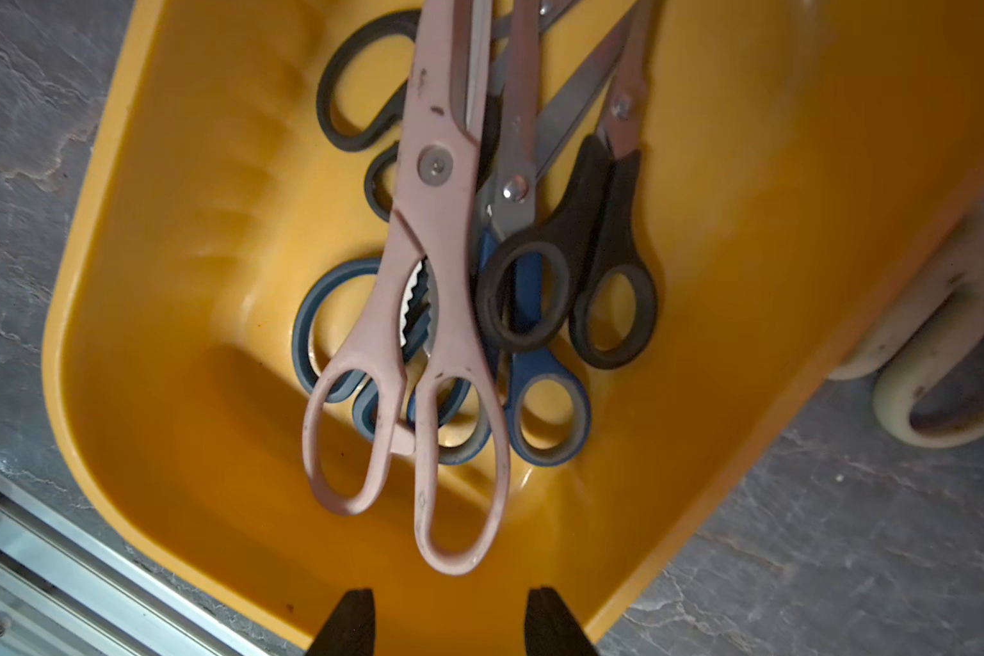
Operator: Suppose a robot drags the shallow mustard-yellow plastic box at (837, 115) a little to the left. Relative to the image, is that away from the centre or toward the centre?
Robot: Toward the centre.
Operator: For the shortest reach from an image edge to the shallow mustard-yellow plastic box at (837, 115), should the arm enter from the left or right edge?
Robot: Right.
